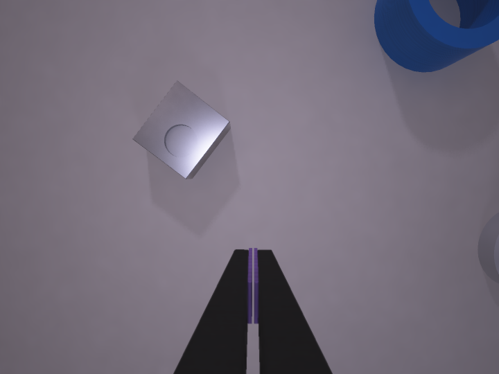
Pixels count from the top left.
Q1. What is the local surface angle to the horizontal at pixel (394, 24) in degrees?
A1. 90

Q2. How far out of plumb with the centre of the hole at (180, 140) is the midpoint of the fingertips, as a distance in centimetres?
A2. 9.1

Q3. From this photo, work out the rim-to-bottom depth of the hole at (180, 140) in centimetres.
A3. 0.5

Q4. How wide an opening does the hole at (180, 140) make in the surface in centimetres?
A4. 2.9

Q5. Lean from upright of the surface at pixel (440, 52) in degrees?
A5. 0

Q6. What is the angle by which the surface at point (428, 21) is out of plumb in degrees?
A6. 90

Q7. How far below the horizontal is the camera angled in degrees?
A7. 86

